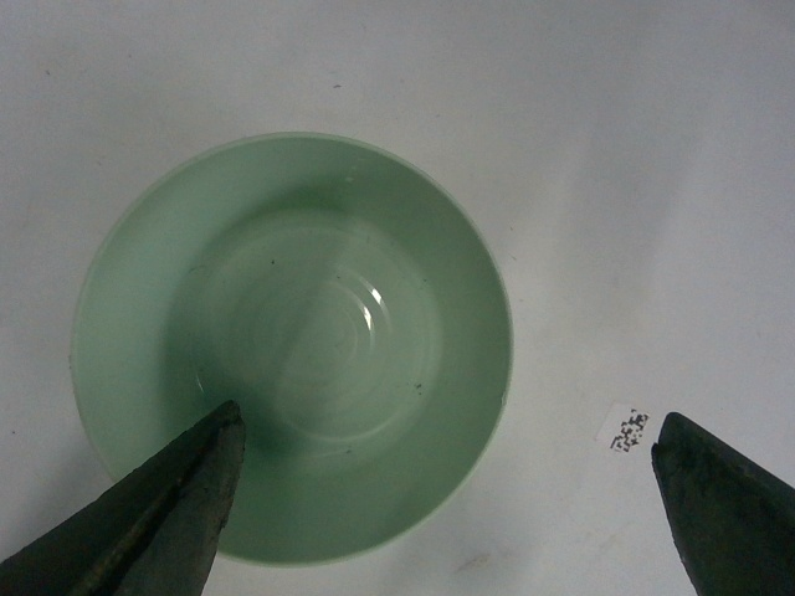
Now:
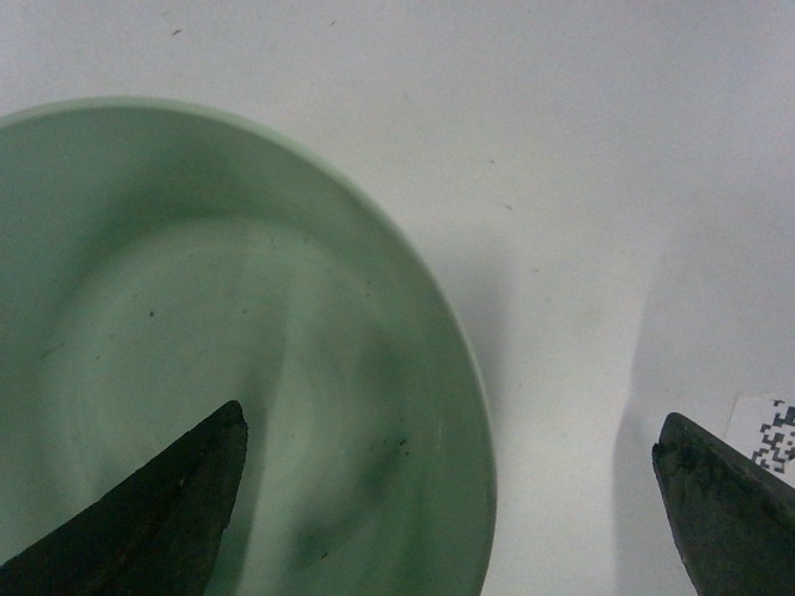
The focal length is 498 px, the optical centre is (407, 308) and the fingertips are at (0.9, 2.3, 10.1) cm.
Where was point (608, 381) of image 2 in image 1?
[547, 379]
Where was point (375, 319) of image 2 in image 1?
[422, 305]
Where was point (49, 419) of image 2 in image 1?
[179, 315]
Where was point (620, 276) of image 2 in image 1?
[566, 314]
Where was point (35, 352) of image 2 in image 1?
[187, 267]
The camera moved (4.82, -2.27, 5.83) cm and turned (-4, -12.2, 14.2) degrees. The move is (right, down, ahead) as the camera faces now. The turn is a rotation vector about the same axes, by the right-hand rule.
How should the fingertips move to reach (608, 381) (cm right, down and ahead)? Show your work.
Same point in image 1: (547, 379)
Lens distortion: small
Without the rotation = (547, 379) rotated by (4, 12.2, -14.2) degrees = (679, 296)
Disparity in y = 296 − 381 = -85 px
Pixels from centre = 296 − 308 = -12 px
Depth = (focal length × move down − pixels from centre × move ahead) ÷ disparity = (498 × (-2.27) − (-12) × 5.83) ÷ (-85) = (-1130.46 − (-69.96)) ÷ (-85) = -1060.5 ÷ (-85) = 12.5 cm
Right of the camera = (x − centre x) × depth ÷ focal length = (608 − 407) × 12.5 ÷ 498 = 5.0 cm
Down from the camera = (y − centre y) × depth ÷ focal length = (381 − 308) × 12.5 ÷ 498 = 1.8 cm
Offset = (right, down, depth) − fingertips = (5.0, 1.8, 12.5) − (0.9, 2.3, 10.1) = (4.1, -0.5, 2.4) cm
Is that point where the fingertips would close? no
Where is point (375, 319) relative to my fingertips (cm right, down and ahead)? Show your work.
Same point in image 1: (422, 305)
Lens distortion: small
Without the rotation = (422, 305) rotated by (4, 12.2, -14.2) degrees = (524, 253)
Disparity in x = 524 − 375 = 149 px
Pixels from centre = 524 − 407 = 117 px
Depth = (focal length × move right − pixels from centre × move ahead) ÷ disparity = (498 × 4.82 − 117 × 5.83) ÷ 149 = (2400.36 − 682.11) ÷ 149 = 1718.25 ÷ 149 = 11.5 cm
Right of the camera = (x − centre x) × depth ÷ focal length = (375 − 407) × 11.5 ÷ 498 = -0.7 cm
Down from the camera = (y − centre y) × depth ÷ focal length = (319 − 308) × 11.5 ÷ 498 = 0.3 cm
Offset = (right, down, depth) − fingertips = (-0.7, 0.3, 11.5) − (0.9, 2.3, 10.1) = (-1.6, -2.0, 1.4) cm
Is that point where the fingertips would close? no
